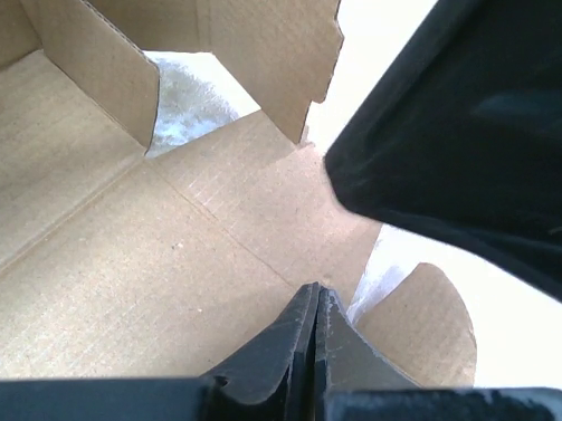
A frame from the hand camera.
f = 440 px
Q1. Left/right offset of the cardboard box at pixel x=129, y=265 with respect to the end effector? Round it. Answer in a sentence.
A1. The left-right offset of the cardboard box at pixel x=129, y=265 with respect to the end effector is 6 cm left.

